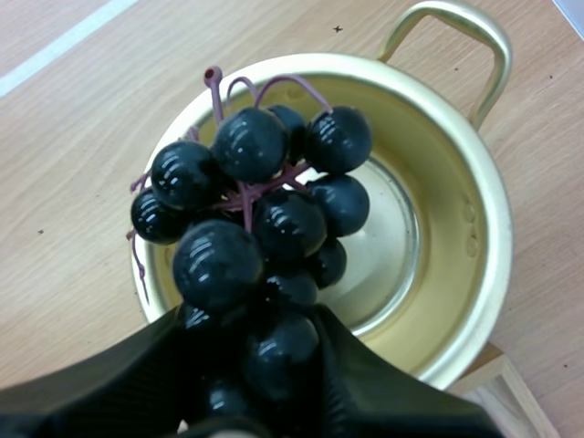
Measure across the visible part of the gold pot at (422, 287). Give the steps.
Physical span: about 12.5 cm
Edges: (360, 58), (491, 330)
Span in pixels = sqrt((491 - 360)^2 + (330 - 58)^2) = 302 px
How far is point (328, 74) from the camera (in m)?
0.154
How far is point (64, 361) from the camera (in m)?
0.235
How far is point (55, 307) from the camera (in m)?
0.238
